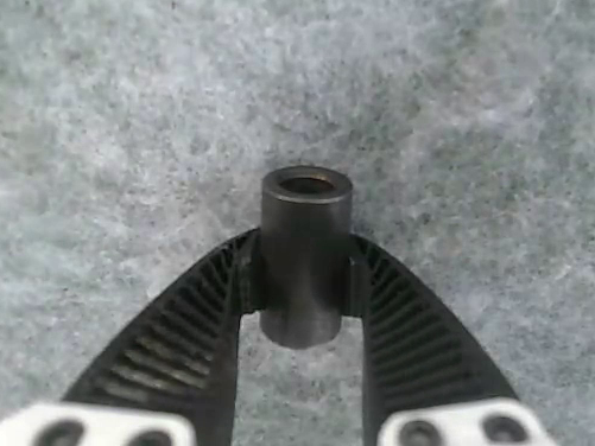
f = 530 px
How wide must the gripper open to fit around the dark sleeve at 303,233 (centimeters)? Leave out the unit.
1.8

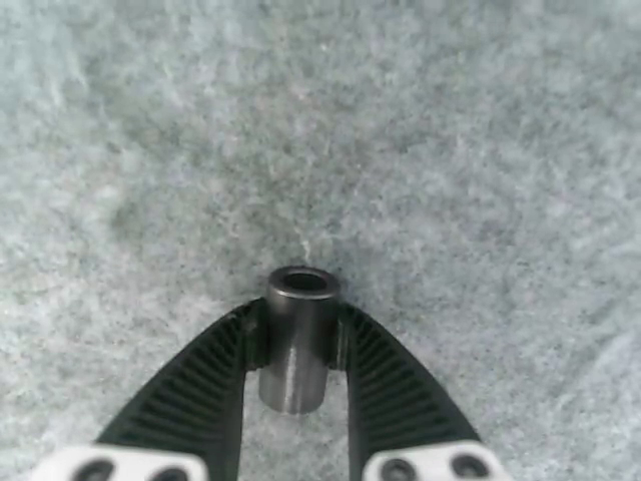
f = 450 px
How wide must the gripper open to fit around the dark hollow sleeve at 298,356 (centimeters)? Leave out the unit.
1.8

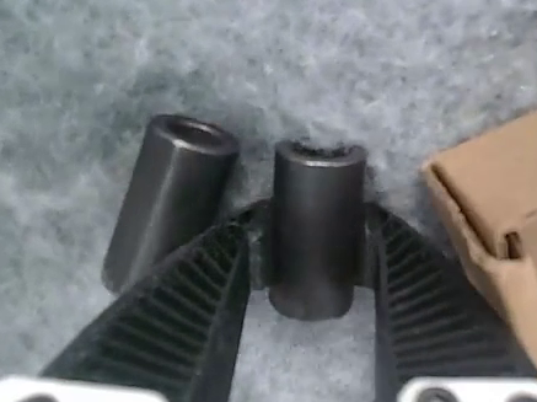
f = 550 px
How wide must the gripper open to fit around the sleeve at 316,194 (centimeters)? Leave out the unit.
2.1

